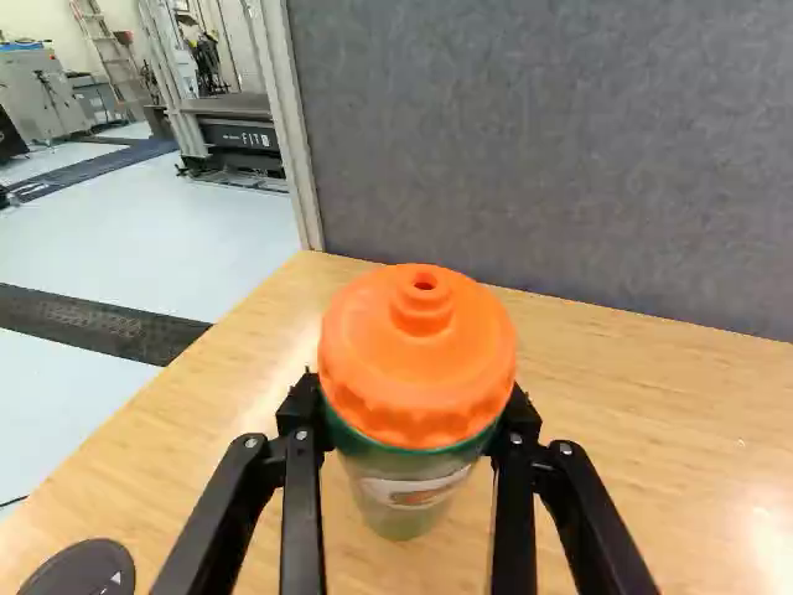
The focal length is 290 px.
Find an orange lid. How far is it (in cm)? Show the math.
Location: (416, 343)
Opposite edges: (319, 357), (514, 357)
Size in pixels = 514 - 319 = 195 px
Real size: about 6.4 cm
Distance = focal length * real size / size in pixels = 290 * 6.4 / 195 = 9.5 cm
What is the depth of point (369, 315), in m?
0.096
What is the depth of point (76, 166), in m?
3.146
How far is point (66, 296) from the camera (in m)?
1.531
